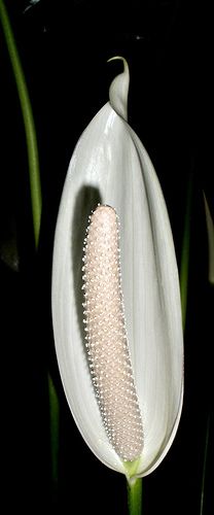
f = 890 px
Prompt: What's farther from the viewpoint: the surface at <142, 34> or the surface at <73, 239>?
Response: The surface at <142, 34>

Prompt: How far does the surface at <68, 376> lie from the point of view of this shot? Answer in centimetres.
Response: 22.6 cm

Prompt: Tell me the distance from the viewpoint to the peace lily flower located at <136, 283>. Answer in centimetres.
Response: 22.8 cm

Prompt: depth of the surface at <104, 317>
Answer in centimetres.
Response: 20.1 cm

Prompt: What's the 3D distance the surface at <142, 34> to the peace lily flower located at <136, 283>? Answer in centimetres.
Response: 10.3 cm

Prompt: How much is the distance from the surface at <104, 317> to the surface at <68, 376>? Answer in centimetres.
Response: 3.1 cm

